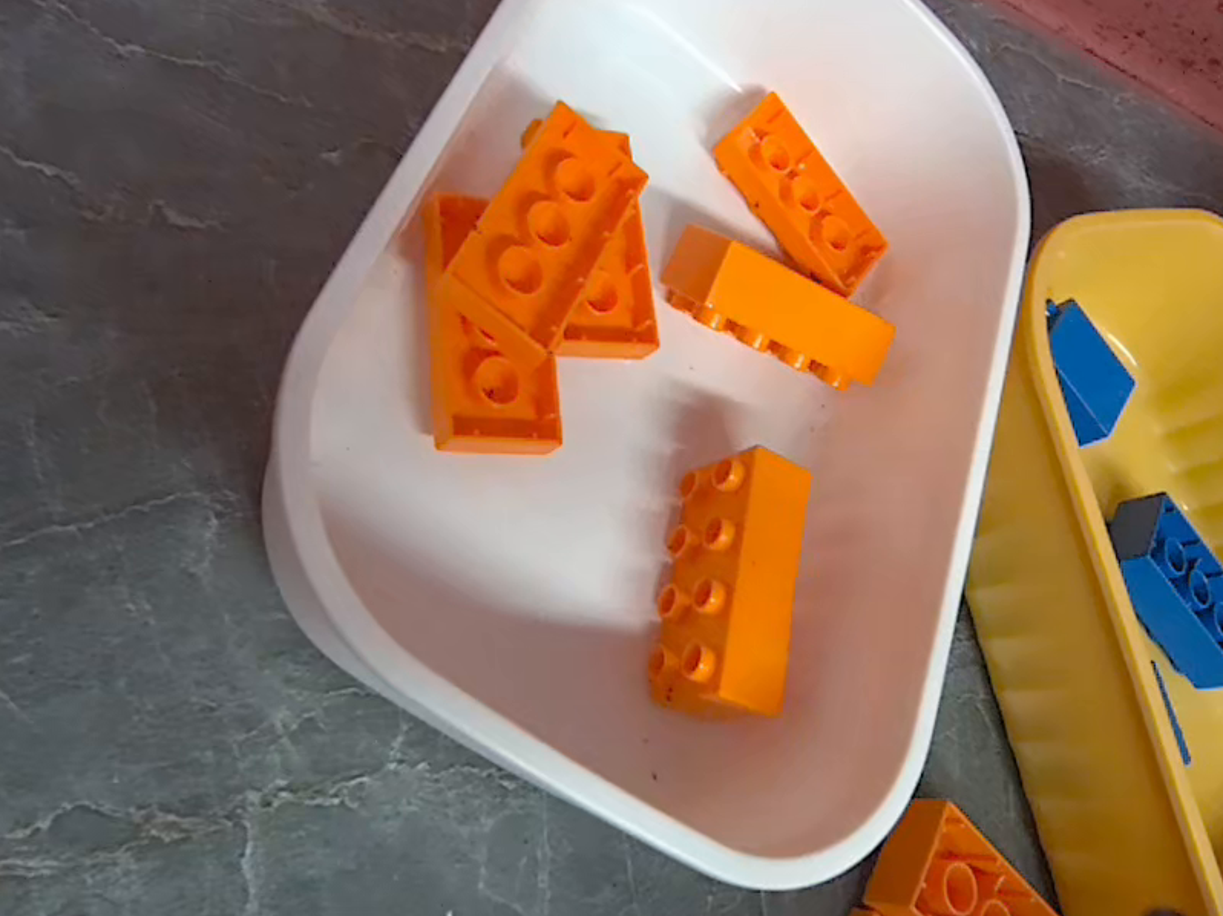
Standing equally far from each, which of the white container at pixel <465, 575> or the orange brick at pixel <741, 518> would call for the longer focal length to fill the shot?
the orange brick
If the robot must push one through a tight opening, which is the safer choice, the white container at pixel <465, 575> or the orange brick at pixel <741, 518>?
the orange brick
